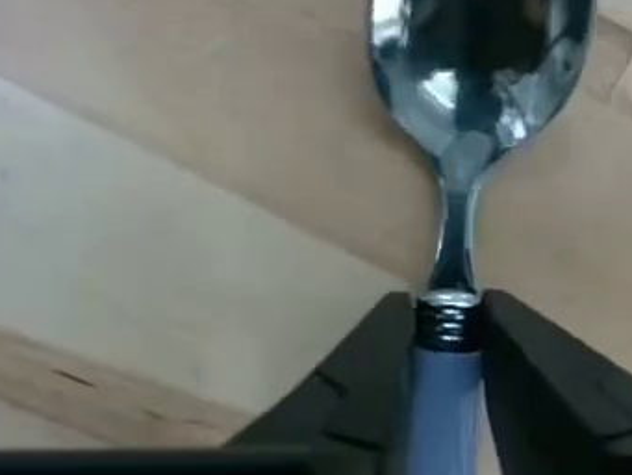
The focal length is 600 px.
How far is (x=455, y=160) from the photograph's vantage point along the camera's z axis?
9.5cm

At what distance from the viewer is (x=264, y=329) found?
0.121m

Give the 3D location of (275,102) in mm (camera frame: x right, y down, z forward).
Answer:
(-7, -25, 112)

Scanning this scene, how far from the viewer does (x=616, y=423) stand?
58 millimetres

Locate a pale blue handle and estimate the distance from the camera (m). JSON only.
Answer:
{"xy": [442, 449], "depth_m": 0.102}

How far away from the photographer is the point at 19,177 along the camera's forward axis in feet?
0.387

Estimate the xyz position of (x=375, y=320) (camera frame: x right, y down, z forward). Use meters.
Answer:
(0.009, 0.013, 0.092)

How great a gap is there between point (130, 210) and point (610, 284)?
0.094 m

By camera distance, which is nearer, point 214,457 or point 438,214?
point 214,457

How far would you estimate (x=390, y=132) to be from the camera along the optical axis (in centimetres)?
11.2

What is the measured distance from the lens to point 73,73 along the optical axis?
0.114 metres

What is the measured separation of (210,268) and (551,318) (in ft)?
0.223

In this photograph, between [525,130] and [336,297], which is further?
[336,297]

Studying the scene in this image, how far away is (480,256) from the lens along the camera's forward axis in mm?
115

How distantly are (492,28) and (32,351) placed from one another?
0.339ft

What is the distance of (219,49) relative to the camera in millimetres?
111

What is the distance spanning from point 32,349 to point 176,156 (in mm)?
47
